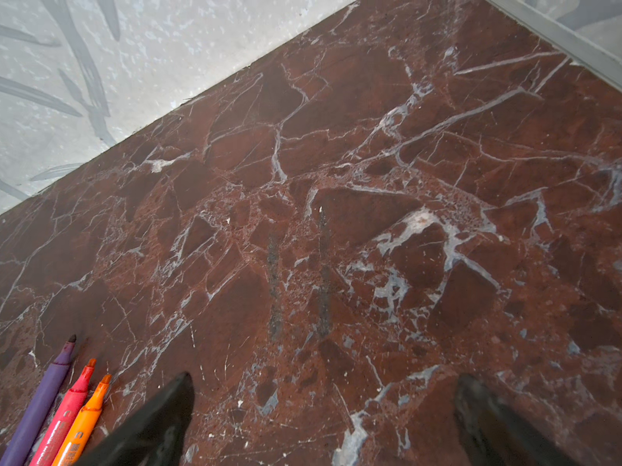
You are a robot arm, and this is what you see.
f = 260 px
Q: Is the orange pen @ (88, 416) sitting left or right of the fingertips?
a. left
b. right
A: a
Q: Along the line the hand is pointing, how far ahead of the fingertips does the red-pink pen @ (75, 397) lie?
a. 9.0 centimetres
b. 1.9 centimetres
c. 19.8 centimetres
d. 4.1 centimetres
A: a
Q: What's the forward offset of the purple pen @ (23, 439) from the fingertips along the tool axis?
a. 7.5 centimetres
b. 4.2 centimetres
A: a
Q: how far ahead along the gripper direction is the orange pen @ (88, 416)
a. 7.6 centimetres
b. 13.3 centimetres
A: a
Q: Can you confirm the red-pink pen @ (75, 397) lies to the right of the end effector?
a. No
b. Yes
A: a
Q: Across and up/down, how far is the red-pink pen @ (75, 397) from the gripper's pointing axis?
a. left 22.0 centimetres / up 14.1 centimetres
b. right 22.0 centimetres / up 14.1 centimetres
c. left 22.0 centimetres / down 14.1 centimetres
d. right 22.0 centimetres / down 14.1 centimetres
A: c
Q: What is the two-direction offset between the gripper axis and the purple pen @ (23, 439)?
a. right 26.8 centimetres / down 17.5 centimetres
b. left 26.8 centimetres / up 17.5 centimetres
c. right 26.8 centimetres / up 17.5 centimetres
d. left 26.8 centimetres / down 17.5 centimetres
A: d
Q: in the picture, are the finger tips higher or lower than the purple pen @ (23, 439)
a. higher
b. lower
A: a
